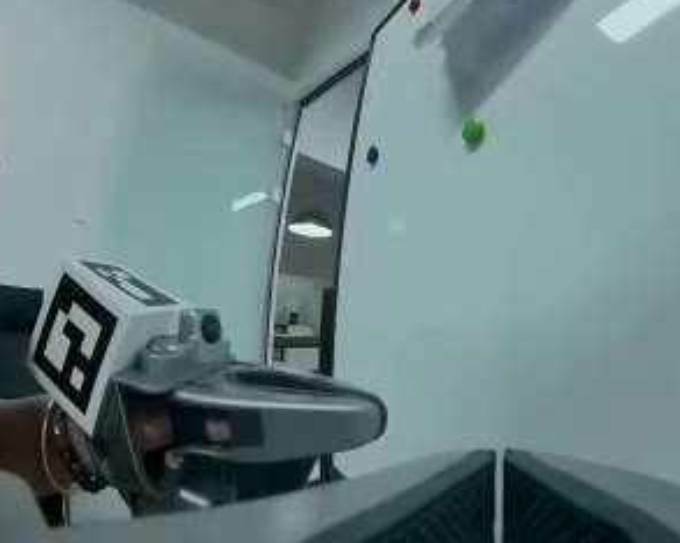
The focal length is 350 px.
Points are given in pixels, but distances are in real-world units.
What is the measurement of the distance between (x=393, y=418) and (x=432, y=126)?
0.37 m

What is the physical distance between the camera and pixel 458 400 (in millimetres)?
305

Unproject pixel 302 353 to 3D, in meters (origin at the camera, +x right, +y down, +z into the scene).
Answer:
(-0.247, 0.515, 2.313)

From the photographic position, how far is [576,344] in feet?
0.63

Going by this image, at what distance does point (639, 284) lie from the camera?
0.510ft

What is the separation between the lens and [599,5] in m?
0.20

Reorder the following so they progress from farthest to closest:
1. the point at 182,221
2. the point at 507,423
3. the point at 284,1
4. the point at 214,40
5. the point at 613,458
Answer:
1. the point at 284,1
2. the point at 214,40
3. the point at 182,221
4. the point at 507,423
5. the point at 613,458

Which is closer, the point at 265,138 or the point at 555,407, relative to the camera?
the point at 555,407

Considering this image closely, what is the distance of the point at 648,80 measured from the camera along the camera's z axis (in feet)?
0.52

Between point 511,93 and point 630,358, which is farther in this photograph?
point 511,93

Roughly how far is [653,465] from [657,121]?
225 mm

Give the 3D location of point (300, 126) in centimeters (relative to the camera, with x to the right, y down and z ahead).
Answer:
(-26.5, -84.0, 210.3)

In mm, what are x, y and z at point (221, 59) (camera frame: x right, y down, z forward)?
(-735, -1153, 1931)

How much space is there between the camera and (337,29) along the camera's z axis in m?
1.91

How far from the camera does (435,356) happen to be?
347mm

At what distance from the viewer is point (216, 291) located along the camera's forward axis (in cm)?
181.8

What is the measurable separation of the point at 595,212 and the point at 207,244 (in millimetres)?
1825

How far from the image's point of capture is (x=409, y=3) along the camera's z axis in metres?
0.57

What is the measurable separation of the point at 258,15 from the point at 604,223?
2667 mm

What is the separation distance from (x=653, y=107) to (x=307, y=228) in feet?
8.12

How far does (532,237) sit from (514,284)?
0.137ft

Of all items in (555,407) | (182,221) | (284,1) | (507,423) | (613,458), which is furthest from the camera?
(284,1)

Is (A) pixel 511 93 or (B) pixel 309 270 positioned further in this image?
(B) pixel 309 270
